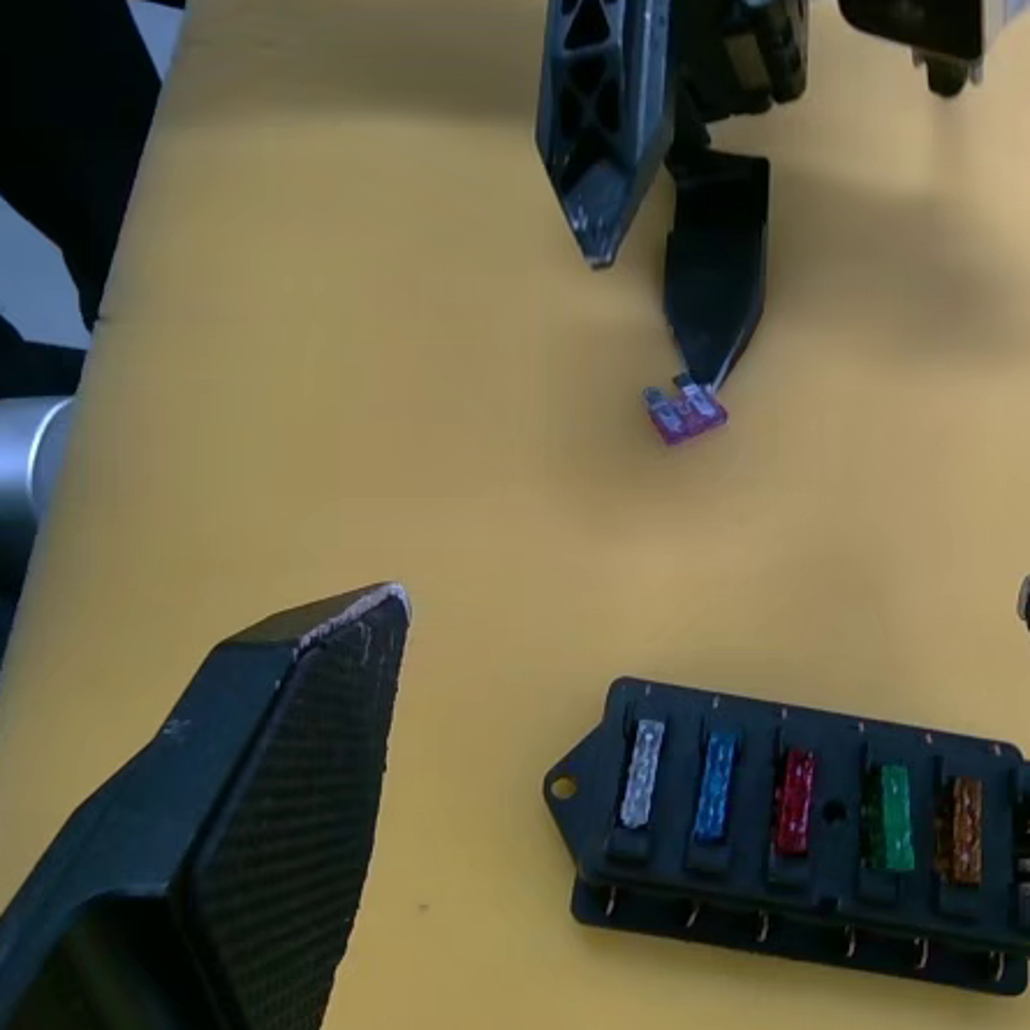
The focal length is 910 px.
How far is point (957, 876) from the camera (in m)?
0.169
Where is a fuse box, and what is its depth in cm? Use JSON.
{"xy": [732, 822], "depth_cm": 17.2}
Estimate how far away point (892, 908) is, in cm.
16.8
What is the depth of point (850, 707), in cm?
21.2
